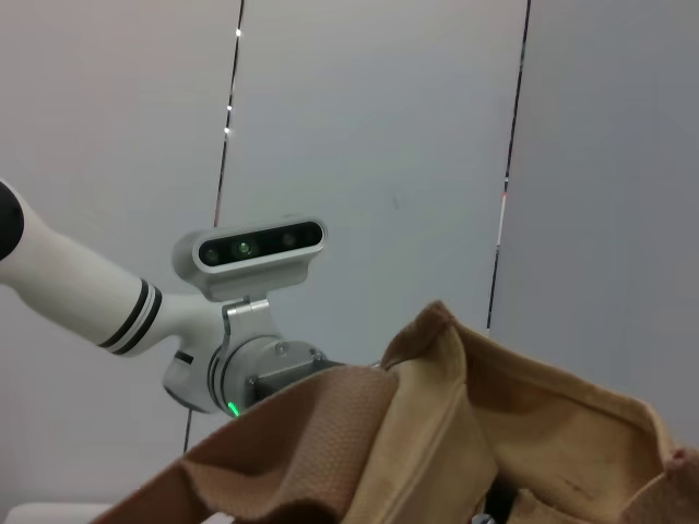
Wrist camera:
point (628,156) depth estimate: 75 cm.
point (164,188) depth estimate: 81 cm.
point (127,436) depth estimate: 82 cm.
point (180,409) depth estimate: 84 cm.
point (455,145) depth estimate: 91 cm.
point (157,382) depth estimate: 82 cm.
